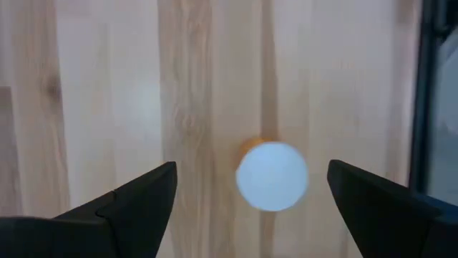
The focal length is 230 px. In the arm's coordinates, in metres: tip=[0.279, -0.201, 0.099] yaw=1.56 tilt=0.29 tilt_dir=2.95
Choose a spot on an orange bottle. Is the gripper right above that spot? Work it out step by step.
Orange bottle: at (273, 175)
Where the gripper would land: (244, 158)
Error right in the picture ≈ 0.018 m
Error up in the picture ≈ -0.011 m
Picture right, in the arm's axes = (cos(yaw), sin(yaw)) = (cos(1.56), sin(1.56)) = (0.011, 1.000)
Picture up, in the arm's axes = (-sin(yaw), cos(yaw)) = (-1.000, 0.011)
Move = error right · picture right + error up · picture up = 0.018 · (0.011, 1.000) + (-0.011) · (-1.000, 0.011) = (0.011, 0.018) m
Goal = tip + move = (0.279, -0.201) + (0.011, 0.018) = (0.290, -0.183) m
Distance to move = √(0.011² + 0.018²) = 0.021 m
Lined up (within 0.02 m)? 0.021 ≥ 0.02, so no
